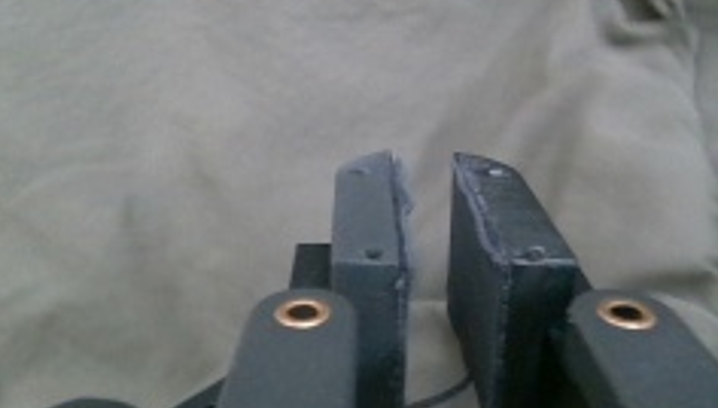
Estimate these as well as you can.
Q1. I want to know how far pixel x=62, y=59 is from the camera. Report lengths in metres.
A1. I'd estimate 0.185 metres.

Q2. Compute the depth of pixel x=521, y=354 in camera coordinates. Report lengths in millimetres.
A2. That's 79 millimetres.

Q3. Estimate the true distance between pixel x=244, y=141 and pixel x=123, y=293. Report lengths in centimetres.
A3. Around 5.3 centimetres, point to point.

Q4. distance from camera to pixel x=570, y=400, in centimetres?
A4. Pixel x=570, y=400 sits about 7.4 centimetres away.

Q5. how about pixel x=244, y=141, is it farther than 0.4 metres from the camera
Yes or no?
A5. no

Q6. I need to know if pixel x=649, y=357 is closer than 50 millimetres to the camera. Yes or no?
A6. no

